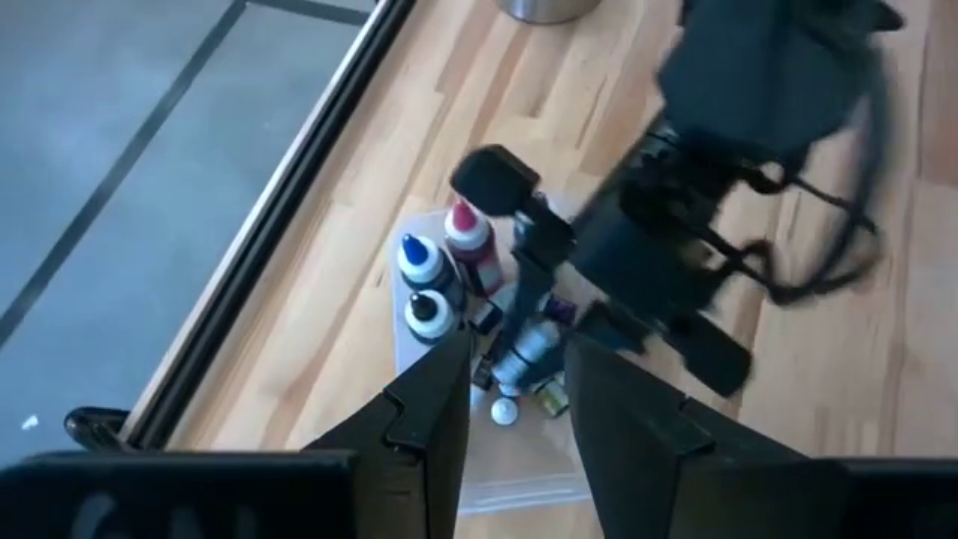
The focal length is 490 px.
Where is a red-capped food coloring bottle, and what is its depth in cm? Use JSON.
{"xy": [470, 234], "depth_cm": 31.3}
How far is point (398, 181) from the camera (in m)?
0.460
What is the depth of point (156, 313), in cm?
140.2
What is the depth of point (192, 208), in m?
1.520
